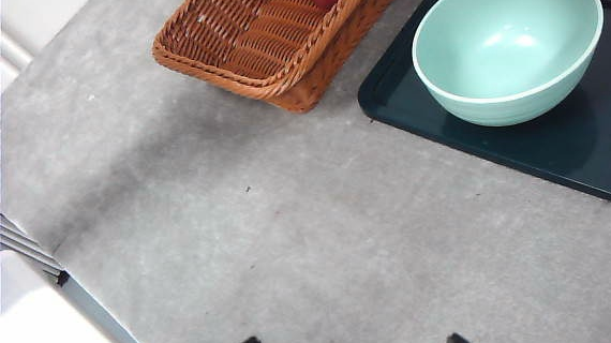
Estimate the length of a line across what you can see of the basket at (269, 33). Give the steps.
True size ≈ 19.3 cm
Edge pixels: (152, 46), (355, 46)
Apparent size = 355 − 152 = 203 px
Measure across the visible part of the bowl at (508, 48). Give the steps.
True size ≈ 11.4 cm
Edge pixels: (412, 53), (593, 53)
Apparent size = 593 − 412 = 181 px
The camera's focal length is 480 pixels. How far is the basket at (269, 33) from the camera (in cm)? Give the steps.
Depth = focal length × true size / apparent size = 480 × 19.3 / 203 = 45.6 cm
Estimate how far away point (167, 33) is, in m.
0.468
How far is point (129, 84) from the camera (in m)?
0.567
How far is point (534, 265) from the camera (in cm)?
30.3
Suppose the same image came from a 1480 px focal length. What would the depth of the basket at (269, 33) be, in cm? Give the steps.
Depth = focal length × true size / apparent size = 1480 × 19.3 / 203 = 140.7 cm
